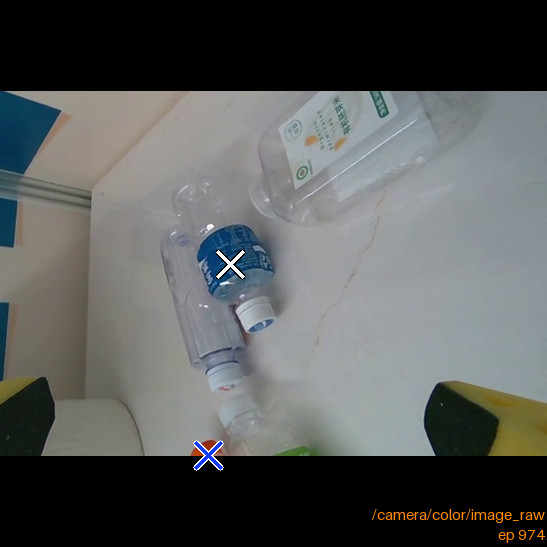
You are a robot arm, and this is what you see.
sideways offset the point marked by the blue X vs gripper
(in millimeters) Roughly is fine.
About 26 millimetres to the left, I think.

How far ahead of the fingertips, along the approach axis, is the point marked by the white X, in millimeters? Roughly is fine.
225 millimetres forward.

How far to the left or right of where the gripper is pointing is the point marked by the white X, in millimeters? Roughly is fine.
About 6 millimetres to the left.

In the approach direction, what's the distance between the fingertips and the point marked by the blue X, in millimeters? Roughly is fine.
Close to 167 millimetres.

